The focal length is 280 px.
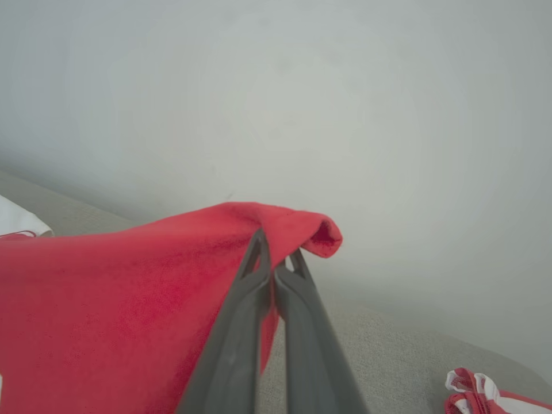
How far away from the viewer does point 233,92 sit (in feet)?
1.190

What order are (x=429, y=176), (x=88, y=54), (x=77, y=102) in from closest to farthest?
(x=429, y=176)
(x=88, y=54)
(x=77, y=102)

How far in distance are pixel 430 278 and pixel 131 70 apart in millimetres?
520

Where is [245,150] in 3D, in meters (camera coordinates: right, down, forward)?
(-0.041, -0.077, 0.396)

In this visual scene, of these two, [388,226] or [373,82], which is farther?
[388,226]

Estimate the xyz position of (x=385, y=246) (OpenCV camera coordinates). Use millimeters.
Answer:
(165, 59, 410)

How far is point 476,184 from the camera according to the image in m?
0.334

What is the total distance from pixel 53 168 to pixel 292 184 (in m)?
0.438

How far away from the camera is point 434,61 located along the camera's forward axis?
29.1 cm

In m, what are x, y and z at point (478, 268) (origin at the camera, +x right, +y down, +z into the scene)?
(0.295, 0.089, 0.385)

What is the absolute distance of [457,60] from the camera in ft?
0.937

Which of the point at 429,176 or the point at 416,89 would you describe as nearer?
the point at 416,89

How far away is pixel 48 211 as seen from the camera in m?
0.337

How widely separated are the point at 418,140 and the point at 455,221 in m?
0.126

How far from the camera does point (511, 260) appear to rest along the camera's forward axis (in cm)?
36.6

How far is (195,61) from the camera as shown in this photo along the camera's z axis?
35.7 cm

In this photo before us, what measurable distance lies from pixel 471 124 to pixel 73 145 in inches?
22.62

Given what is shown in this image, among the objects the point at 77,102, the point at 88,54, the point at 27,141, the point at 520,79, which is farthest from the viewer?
the point at 27,141

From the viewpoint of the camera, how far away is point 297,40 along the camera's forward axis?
31.7cm

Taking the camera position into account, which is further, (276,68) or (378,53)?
(276,68)

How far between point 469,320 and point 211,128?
19.82 inches

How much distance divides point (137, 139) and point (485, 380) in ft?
1.665

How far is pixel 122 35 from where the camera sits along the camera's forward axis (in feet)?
1.198
